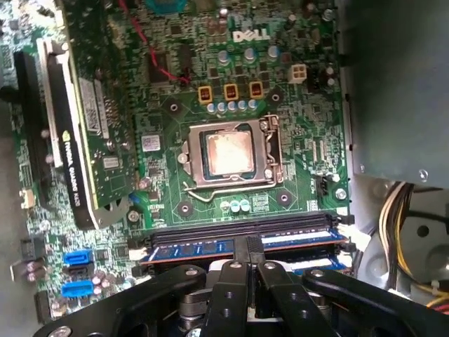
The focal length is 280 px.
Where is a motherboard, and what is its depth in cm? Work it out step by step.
Pixel: (192, 114)
Edge pixels: (17, 160), (343, 136)
Size in the image = sqrt((343 - 17)^2 + (160 - 136)^2) = 327 px
True size: about 24.3 cm
Distance = focal length * true size / size in the image = 280 * 24.3 / 327 = 20.8 cm
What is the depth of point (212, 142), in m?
0.20
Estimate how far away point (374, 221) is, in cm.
22.2
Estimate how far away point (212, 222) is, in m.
0.21
